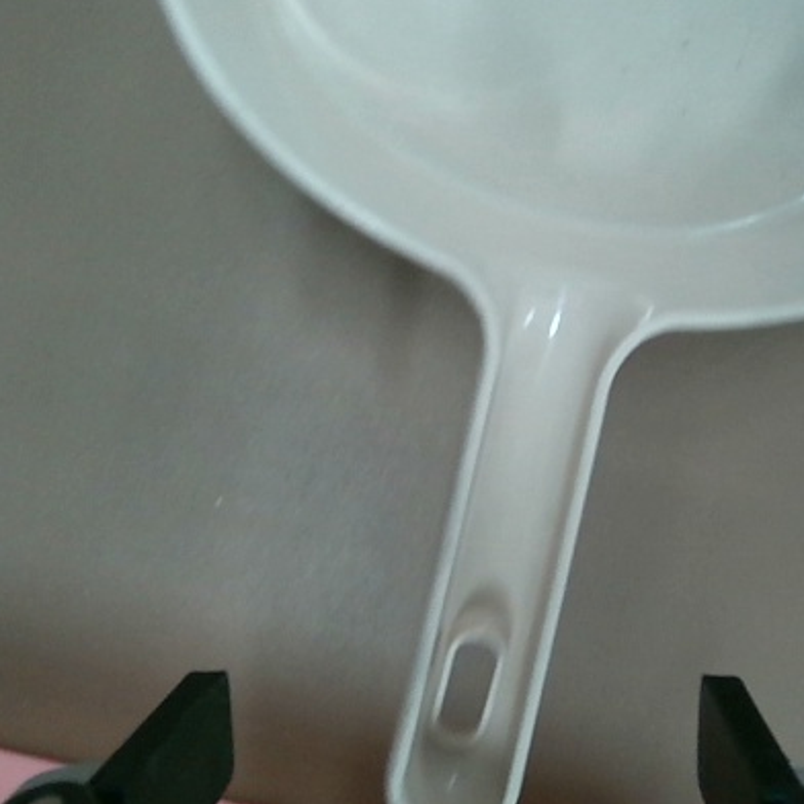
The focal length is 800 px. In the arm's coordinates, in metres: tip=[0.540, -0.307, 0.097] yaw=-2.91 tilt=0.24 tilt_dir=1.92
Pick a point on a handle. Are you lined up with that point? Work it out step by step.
Handle: at (505, 599)
Where the gripper would land: (468, 642)
Error right in the image ~ 0.009 m
Error up in the image ~ 0.010 m
Image right, in the arm's axes = (cos(yaw), sin(yaw)) = (cos(-2.91), sin(-2.91)) = (-0.973, -0.230)
Image up, in the arm's axes = (-sin(yaw), cos(yaw)) = (0.230, -0.973)
Move = error right * image right + error up * image up = 0.009 * (-0.973, -0.230) + 0.010 * (0.230, -0.973) = (-0.006, -0.012) m
New position = tip + move = (0.540, -0.307) + (-0.006, -0.012) = (0.534, -0.319) m
Length of the move = sqrt((-0.006)**2 + (-0.012)**2) = 0.013 m
Lined up (within 0.02 m)? 0.013 < 0.02, so yes
